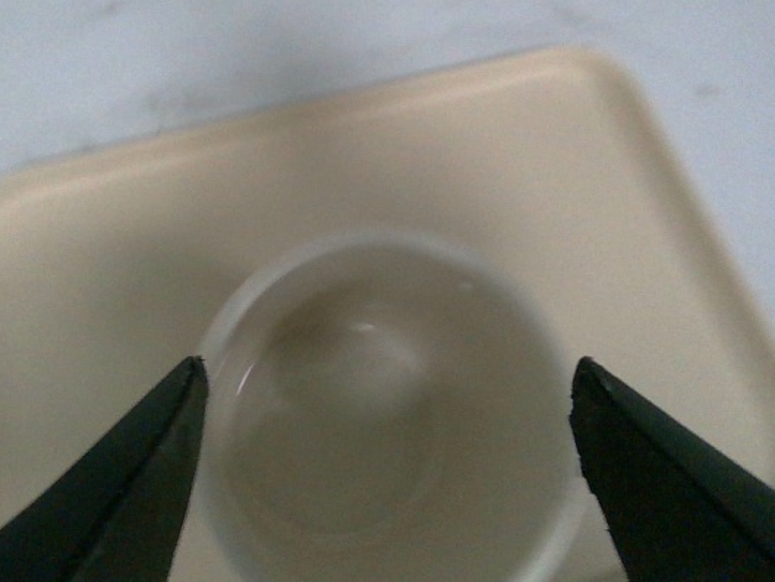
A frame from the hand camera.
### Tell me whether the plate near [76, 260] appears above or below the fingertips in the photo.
above

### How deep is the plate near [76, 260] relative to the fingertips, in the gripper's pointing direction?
about 0.119 m

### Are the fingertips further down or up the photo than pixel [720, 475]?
up

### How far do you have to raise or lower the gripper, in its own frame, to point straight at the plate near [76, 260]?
0.053 m down

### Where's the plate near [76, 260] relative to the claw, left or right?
left

